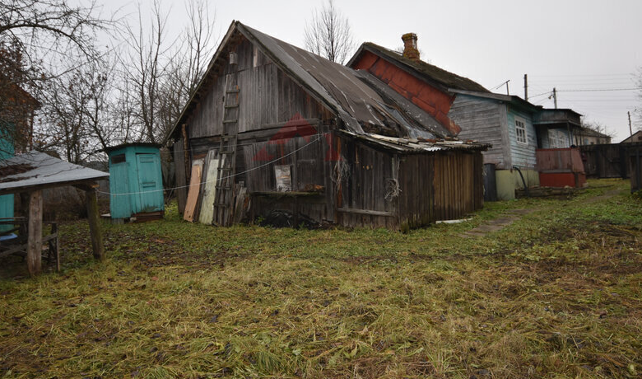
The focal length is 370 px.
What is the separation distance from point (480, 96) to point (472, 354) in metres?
16.2

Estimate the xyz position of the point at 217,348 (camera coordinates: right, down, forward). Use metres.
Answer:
(-0.96, 1.46, 3.45)

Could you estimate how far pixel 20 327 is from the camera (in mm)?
4008

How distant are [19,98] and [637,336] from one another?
936 centimetres

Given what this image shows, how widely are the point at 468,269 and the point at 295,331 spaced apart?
3.27 m

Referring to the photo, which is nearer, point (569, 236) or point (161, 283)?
point (161, 283)

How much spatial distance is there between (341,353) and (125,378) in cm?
179

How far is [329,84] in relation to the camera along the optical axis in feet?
38.5

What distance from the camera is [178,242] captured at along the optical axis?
9171mm

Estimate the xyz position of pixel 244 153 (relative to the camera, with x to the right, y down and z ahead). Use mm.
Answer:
(-2563, -1210, 12271)

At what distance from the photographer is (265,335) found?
3644 millimetres

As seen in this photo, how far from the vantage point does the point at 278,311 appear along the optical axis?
14.2 feet

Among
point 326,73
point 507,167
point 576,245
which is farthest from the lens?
point 507,167

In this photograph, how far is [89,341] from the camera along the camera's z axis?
3.67 metres

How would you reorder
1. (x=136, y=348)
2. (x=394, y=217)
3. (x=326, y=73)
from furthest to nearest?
(x=326, y=73) → (x=394, y=217) → (x=136, y=348)

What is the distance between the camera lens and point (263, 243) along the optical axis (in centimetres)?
880

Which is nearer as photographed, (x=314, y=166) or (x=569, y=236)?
(x=569, y=236)

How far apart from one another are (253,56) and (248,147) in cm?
300

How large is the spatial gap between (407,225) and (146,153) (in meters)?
9.21

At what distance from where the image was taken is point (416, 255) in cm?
702

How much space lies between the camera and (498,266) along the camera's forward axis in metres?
6.08

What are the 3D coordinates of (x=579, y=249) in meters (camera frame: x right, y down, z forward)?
(4.49, 1.03, 6.92)

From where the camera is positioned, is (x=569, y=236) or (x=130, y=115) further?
(x=130, y=115)
